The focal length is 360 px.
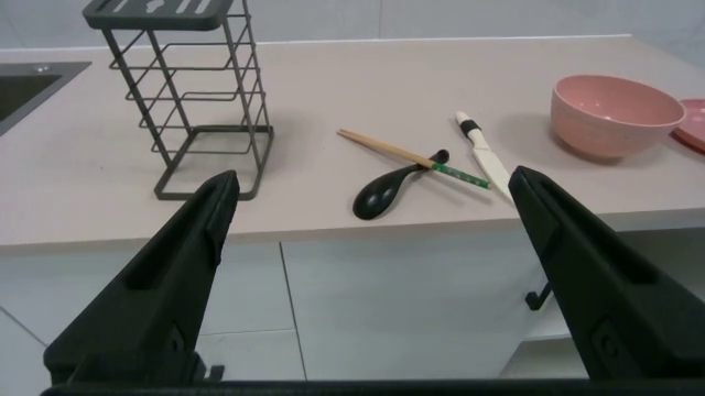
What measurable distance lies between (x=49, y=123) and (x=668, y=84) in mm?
1076

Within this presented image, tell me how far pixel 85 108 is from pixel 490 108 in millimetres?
666

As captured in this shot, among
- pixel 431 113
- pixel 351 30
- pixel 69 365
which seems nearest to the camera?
pixel 69 365

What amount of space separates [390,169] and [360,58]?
398 millimetres

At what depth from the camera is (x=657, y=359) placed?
0.222 feet

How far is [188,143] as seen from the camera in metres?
0.50

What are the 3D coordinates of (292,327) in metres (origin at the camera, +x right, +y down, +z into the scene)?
(-0.087, 0.185, 0.539)

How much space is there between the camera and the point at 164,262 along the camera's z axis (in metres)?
0.09

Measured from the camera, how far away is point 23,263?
41.6 cm

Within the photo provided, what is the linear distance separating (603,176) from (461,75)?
1.109 feet

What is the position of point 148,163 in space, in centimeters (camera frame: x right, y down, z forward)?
(-26.7, -5.3, 47.5)

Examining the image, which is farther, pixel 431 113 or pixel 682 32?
pixel 682 32

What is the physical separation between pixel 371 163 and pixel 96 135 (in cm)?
40.8

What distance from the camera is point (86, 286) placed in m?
0.46

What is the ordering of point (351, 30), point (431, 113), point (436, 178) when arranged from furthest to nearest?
point (351, 30), point (431, 113), point (436, 178)

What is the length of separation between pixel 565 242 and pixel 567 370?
3.320ft

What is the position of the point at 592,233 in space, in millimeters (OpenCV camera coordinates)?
(64, 8, 95)

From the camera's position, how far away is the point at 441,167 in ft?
1.38

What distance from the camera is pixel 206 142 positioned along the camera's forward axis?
1.663ft

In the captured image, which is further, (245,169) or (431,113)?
(431,113)

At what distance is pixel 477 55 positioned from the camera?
0.78 meters

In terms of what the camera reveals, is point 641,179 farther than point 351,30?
No

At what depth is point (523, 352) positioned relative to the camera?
36.06 inches
